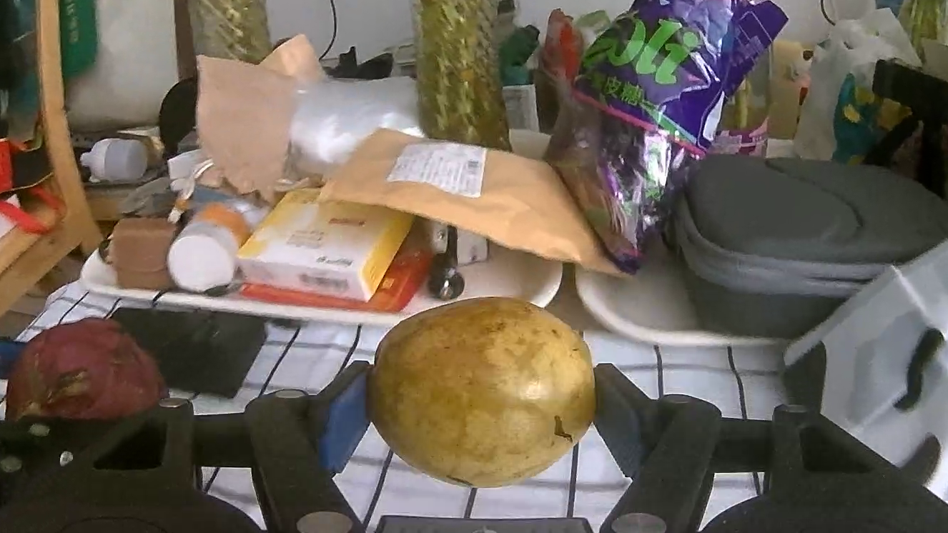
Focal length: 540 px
- Is it true that the part of the purple bag at 663,104 is anywhere but the left half of the image?
= yes
- Does the left side of the frame lie nearer to the purple bag at 663,104 than the right side does?
= no
- To push the red fruit at 84,369 away from the round yellow-brown fruit at 484,390, which side of the red fruit at 84,369 does my hand go on, left or right, from the camera's view?
= right
- Turned upside down by a half turn, would the image show the grey case at 798,233 in its left half?
= yes
- With the camera turning leftward, would whatever is at the centre of the current view leave the shot earlier or later than the red fruit at 84,369?
= earlier
